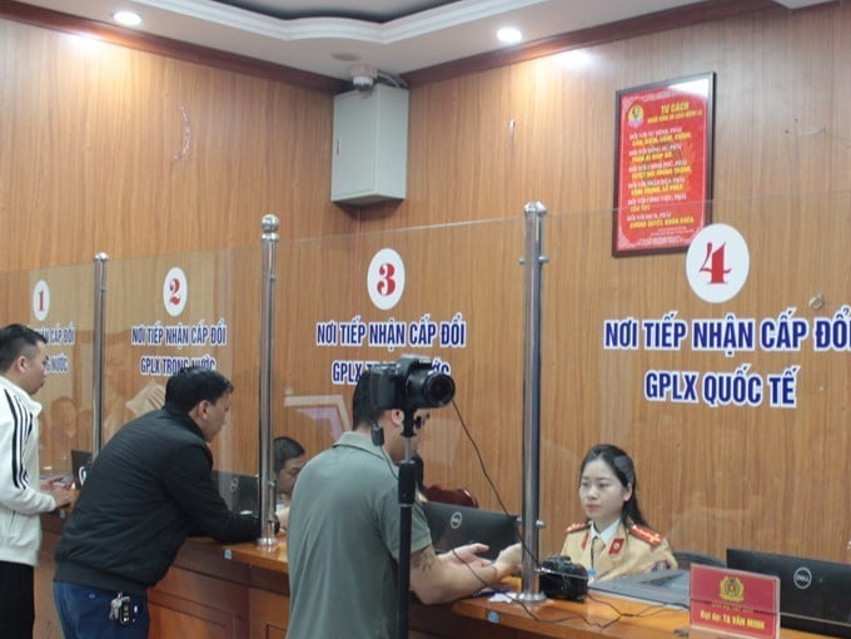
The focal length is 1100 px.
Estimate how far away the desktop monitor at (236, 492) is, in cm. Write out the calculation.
Endpoints: (238, 473), (238, 512)
True span ≈ 12.6 cm
Span in pixels = 512 - 473 = 39 px
Depth = focal length * true span / span in pixels = 1100 * 12.6 / 39 = 355.4 cm
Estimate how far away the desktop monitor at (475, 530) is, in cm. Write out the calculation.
Endpoints: (427, 526), (521, 539)
True span ≈ 24.2 cm
Span in pixels = sqrt((521 - 427)^2 + (539 - 526)^2) = 95 px
Depth = focal length * true span / span in pixels = 1100 * 24.2 / 95 = 280.2 cm
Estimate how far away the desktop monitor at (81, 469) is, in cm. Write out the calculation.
Endpoints: (75, 449), (78, 490)
True span ≈ 15.2 cm
Span in pixels = sqrt((78 - 75)^2 + (490 - 449)^2) = 41 px
Depth = focal length * true span / span in pixels = 1100 * 15.2 / 41 = 407.8 cm
